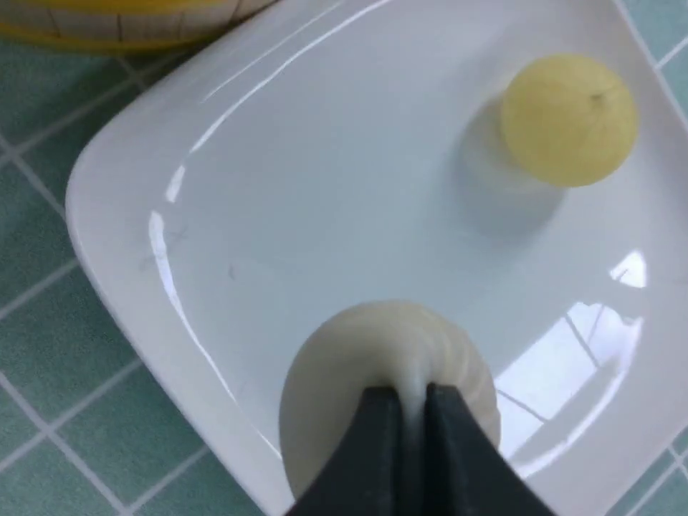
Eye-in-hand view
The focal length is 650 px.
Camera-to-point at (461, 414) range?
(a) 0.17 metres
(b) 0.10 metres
b
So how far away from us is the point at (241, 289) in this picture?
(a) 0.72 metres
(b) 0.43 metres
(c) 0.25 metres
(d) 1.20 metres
c
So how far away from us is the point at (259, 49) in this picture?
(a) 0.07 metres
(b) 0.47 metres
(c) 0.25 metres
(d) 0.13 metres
c
